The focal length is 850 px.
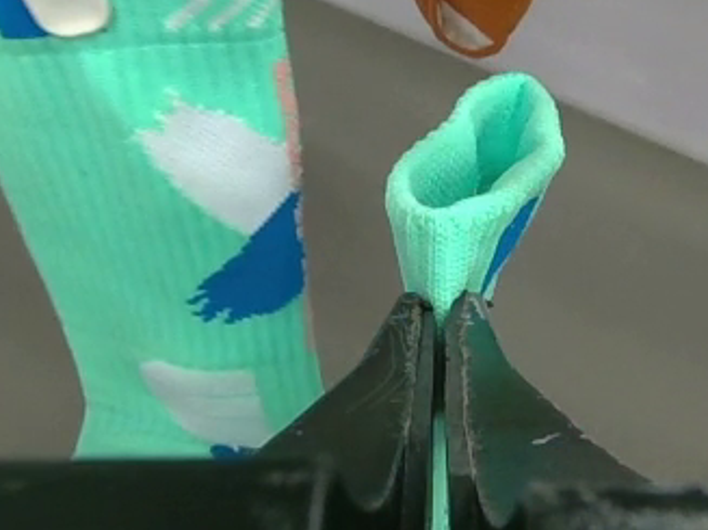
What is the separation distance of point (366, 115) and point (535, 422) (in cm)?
63.4

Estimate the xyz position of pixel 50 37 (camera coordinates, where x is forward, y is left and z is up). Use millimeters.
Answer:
(135, 47, 36)

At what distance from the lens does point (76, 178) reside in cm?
15.7

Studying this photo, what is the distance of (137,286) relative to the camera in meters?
0.173

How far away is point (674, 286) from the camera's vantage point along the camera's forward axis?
601 millimetres

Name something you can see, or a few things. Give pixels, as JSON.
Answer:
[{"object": "mint-green sock", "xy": [479, 171]}]

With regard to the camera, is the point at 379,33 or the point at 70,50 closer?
the point at 70,50

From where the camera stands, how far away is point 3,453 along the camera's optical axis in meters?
0.537

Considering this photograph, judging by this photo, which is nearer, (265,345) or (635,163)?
(265,345)

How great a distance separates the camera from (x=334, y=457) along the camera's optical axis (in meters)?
0.082

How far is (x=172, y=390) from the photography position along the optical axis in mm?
192

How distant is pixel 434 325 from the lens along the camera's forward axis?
13.1 centimetres

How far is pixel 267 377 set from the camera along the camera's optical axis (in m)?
0.188

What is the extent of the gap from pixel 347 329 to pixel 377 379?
478 mm

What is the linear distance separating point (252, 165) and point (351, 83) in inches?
23.51

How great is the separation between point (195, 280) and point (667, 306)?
1.621 feet

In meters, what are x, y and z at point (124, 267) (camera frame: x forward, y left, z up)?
(0.170, 0.044, 0.000)

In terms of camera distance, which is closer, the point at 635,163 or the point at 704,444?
the point at 704,444
